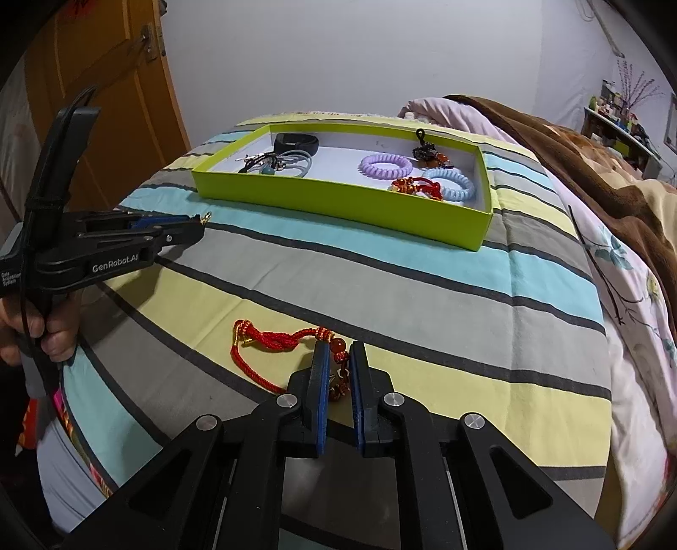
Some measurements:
The distance from the camera to point (x=340, y=292) is 15 centimetres.
By my estimate, point (x=207, y=347) is 13 centimetres from the camera.
The distance between the lens and point (x=270, y=167) is 25 centimetres.
